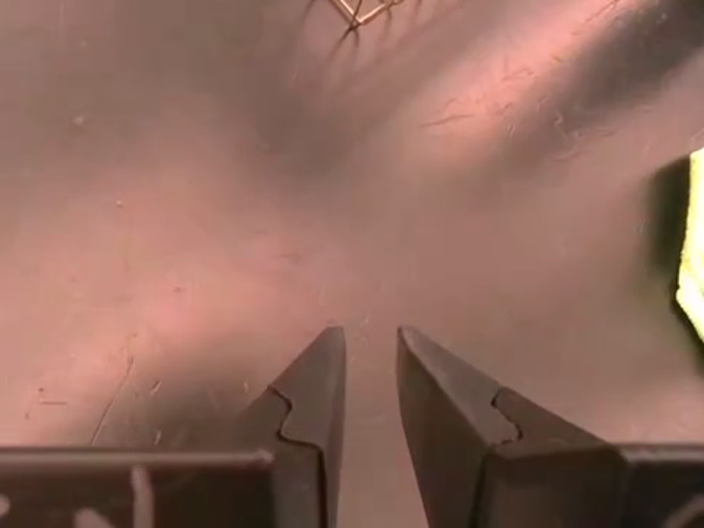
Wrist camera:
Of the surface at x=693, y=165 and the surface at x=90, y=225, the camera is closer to the surface at x=90, y=225.
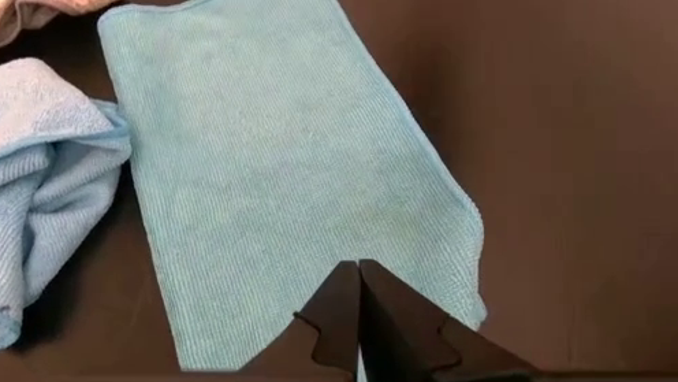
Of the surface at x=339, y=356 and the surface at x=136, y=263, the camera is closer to the surface at x=339, y=356.
